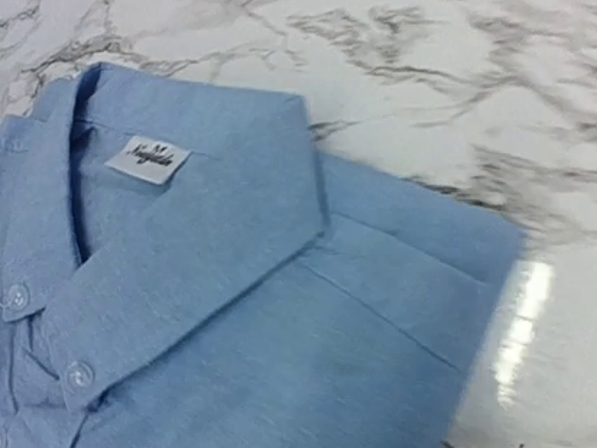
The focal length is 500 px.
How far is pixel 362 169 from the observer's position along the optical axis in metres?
0.18

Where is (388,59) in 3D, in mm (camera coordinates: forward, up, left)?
(207, 72, -38)

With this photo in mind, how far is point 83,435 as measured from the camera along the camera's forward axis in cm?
16.6

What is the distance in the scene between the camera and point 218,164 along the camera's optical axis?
0.17m

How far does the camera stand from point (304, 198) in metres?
0.17

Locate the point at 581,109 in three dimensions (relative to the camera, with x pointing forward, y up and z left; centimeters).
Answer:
(17.1, 4.7, -11.1)

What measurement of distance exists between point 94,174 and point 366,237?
118 millimetres

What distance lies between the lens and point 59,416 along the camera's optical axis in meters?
0.17

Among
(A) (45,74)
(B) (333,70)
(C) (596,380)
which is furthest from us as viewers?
(A) (45,74)

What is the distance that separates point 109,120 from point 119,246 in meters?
0.07

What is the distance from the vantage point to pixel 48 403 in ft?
0.58

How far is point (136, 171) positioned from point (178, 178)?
0.078ft

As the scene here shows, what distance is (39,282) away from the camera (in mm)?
190

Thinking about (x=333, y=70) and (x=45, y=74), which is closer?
(x=333, y=70)

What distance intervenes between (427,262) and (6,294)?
0.18 m

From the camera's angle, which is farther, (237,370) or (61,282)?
(61,282)

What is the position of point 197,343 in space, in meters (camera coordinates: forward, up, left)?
(0.166, -0.041, 0.035)

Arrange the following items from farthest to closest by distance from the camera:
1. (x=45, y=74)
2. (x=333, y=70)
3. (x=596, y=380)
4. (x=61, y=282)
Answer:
(x=45, y=74)
(x=333, y=70)
(x=61, y=282)
(x=596, y=380)

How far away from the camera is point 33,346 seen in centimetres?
19.3

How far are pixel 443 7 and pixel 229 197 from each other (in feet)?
0.43

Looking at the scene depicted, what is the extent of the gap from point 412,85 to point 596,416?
0.15 m

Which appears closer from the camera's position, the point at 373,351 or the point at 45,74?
the point at 373,351

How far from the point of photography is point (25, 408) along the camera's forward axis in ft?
0.58
